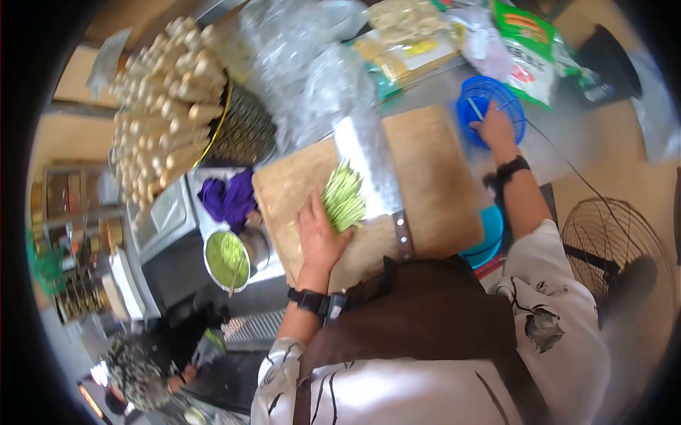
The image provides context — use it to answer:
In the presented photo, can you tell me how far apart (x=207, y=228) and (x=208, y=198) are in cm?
10.6

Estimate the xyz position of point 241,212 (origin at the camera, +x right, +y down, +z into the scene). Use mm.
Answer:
(-310, -6, 505)

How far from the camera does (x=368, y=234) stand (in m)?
0.475

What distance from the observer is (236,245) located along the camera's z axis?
494 mm

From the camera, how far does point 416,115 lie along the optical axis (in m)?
0.441

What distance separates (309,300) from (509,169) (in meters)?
0.412

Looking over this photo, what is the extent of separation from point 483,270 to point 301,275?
2.871 ft

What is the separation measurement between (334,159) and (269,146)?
15.9 centimetres

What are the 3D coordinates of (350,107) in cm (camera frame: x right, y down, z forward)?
(-2.5, -23.2, 43.2)

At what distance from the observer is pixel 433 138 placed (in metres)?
0.439

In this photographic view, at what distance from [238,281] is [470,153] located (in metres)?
0.673

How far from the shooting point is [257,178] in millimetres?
485

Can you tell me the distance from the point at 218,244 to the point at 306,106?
42.3 cm

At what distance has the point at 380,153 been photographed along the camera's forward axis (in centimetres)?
45.7

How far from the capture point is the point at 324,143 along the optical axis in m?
0.469

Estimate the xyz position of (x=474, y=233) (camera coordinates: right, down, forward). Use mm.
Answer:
(263, 44, 465)

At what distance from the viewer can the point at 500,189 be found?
1.122 feet

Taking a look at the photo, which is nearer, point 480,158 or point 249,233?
point 480,158

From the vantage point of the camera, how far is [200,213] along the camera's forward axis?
0.538 m
